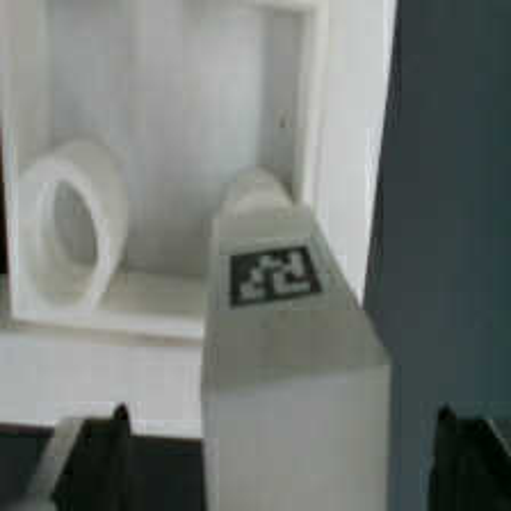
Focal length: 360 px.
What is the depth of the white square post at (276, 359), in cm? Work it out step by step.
Real size ≈ 3.1 cm
Opposite edges: (204, 359), (386, 359)
Size in pixels = 386 - 204 = 182 px
Distance from the camera = focal length * real size / size in pixels = 360 * 3.1 / 182 = 6.1 cm
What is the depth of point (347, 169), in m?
0.122
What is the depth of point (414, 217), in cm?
15.8
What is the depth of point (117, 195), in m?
0.135
